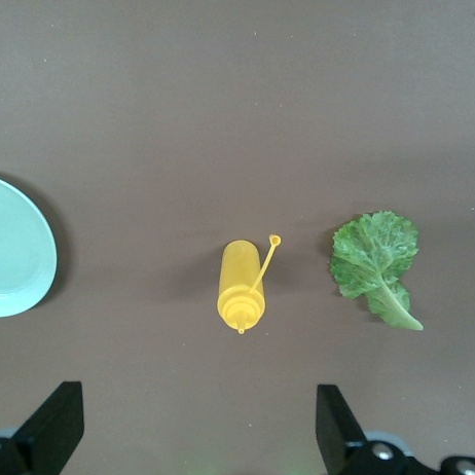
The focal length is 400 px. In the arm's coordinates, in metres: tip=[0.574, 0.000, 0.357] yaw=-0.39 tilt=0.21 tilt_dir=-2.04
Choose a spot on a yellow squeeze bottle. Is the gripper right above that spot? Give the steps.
Yellow squeeze bottle: at (242, 303)
Going straight down, the gripper lands at: (223, 204)
Error right in the picture ≈ 0.021 m
Error up in the picture ≈ -0.064 m
Picture right, in the arm's axes = (cos(yaw), sin(yaw)) = (cos(-0.39), sin(-0.39)) = (0.925, -0.380)
Picture up, in the arm's axes = (-sin(yaw), cos(yaw)) = (0.380, 0.925)
Move = error right × picture right + error up × picture up = 0.021 × (0.925, -0.380) + (-0.064) × (0.380, 0.925) = (-0.005, -0.067) m
Goal = tip + move = (0.574, 0.000) + (-0.005, -0.067) = (0.569, -0.067) m
Length of the move = √((-0.005)² + (-0.067)²) = 0.067 m
Lined up (within 0.02 m)? 0.067 ≥ 0.02, so no
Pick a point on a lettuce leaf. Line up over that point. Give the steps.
Lettuce leaf: at (376, 249)
Going straight down, the gripper lands at: (223, 204)
Error right in the picture ≈ 0.192 m
Error up in the picture ≈ -0.053 m
Picture right, in the arm's axes = (cos(yaw), sin(yaw)) = (cos(-0.39), sin(-0.39)) = (0.925, -0.380)
Picture up, in the arm's axes = (-sin(yaw), cos(yaw)) = (0.380, 0.925)
Move = error right × picture right + error up × picture up = 0.192 × (0.925, -0.380) + (-0.053) × (0.380, 0.925) = (0.157, -0.122) m
Goal = tip + move = (0.574, 0.000) + (0.157, -0.122) = (0.731, -0.122) m
Length of the move = √(0.157² + (-0.122)²) = 0.199 m
Lined up to begin with (within 0.02 m)? 0.199 ≥ 0.02, so no
